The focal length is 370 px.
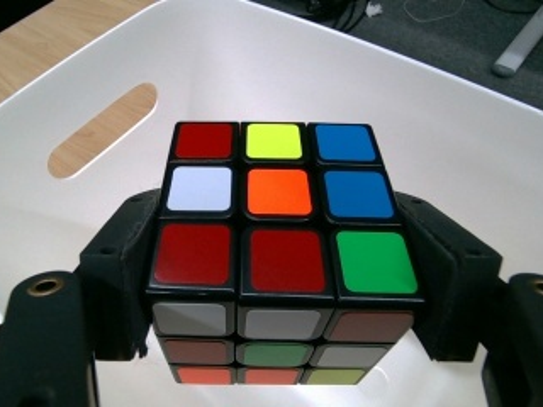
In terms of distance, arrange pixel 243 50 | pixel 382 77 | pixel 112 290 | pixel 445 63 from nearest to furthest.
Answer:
pixel 112 290
pixel 382 77
pixel 243 50
pixel 445 63

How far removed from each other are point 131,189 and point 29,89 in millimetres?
101

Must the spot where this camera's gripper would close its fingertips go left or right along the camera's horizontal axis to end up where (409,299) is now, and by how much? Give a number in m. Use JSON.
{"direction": "right", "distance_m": 0.028}

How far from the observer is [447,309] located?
7.4cm

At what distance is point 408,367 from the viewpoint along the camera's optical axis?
239 millimetres

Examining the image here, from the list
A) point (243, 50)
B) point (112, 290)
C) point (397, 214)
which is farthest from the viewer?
point (243, 50)

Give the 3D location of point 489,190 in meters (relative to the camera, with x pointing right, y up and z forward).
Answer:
(0.106, 0.006, 0.188)

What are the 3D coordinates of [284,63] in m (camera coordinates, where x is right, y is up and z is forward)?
(0.007, 0.080, 0.212)

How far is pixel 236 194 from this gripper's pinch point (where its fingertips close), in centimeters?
2.6

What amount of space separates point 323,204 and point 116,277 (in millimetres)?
49

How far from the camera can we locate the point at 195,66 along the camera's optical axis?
0.24m

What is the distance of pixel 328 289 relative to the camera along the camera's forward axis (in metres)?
0.08

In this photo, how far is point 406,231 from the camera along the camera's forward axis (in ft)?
0.29

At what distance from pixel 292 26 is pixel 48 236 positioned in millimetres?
183

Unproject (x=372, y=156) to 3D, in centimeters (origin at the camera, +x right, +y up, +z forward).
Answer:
(2.6, 1.2, 10.0)

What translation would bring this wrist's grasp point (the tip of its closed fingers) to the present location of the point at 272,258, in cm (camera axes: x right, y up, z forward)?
(0.0, -0.5, -3.3)

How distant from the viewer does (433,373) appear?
23.7 centimetres

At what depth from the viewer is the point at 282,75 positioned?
0.716 feet

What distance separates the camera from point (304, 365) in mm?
100

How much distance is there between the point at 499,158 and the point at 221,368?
15.2 centimetres

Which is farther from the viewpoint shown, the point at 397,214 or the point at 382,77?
the point at 382,77

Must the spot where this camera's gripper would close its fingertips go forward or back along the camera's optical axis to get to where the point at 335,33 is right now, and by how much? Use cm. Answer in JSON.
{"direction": "forward", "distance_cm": 6.9}

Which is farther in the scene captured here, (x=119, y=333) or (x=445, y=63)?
(x=445, y=63)

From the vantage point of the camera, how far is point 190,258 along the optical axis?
0.255 ft

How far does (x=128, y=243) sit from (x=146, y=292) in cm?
1.1

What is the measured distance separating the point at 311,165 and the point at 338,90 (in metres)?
0.12

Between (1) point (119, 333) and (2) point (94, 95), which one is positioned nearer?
(1) point (119, 333)
